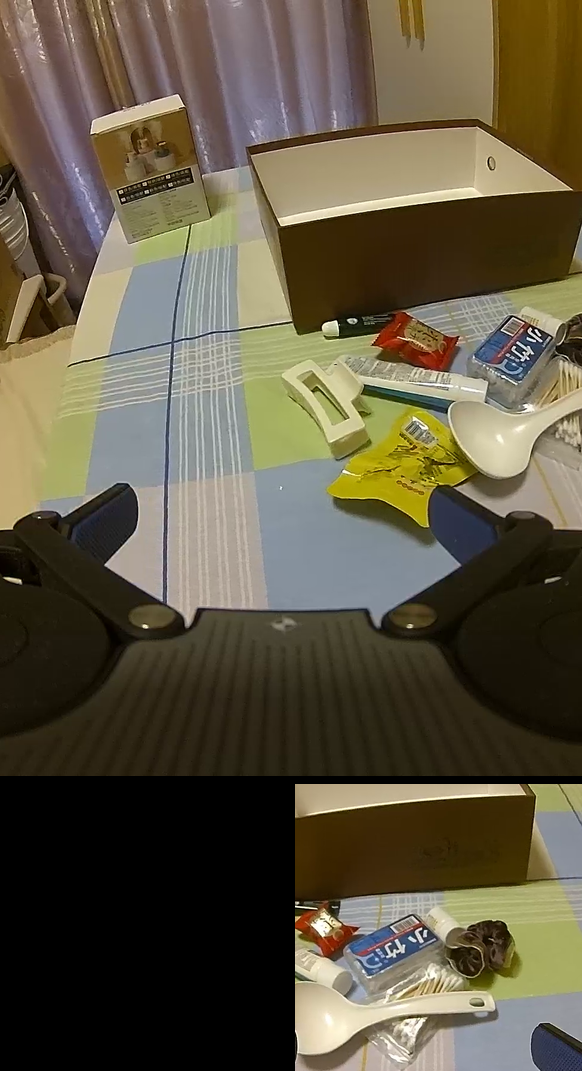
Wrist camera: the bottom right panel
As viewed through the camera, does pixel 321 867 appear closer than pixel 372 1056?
No

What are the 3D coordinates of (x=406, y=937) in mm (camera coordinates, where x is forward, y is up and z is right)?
(351, -9, -30)

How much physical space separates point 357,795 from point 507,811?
315mm

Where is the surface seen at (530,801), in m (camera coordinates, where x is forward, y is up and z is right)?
(0.367, 0.132, 0.098)

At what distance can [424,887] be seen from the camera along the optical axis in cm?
44.0

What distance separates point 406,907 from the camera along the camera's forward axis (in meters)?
0.428

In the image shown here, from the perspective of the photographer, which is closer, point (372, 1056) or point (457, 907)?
point (372, 1056)

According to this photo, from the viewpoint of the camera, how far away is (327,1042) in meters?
0.295

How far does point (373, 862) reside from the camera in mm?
407

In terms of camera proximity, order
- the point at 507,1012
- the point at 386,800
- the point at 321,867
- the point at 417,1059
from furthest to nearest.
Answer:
the point at 386,800 → the point at 321,867 → the point at 507,1012 → the point at 417,1059

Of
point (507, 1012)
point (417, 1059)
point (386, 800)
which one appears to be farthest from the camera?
point (386, 800)

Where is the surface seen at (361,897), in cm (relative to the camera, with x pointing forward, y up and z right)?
(44.4, 3.7, -9.4)

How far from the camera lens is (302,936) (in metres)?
0.403

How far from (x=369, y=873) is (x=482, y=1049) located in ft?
0.766

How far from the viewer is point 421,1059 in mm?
290

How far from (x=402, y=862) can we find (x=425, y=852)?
29 mm

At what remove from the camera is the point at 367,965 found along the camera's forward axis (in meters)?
0.328

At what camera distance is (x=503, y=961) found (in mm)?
334

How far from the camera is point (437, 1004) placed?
304 millimetres

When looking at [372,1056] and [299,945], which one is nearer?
[372,1056]

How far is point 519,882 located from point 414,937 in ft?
0.560

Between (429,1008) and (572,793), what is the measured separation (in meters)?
0.515

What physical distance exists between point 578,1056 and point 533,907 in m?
0.336
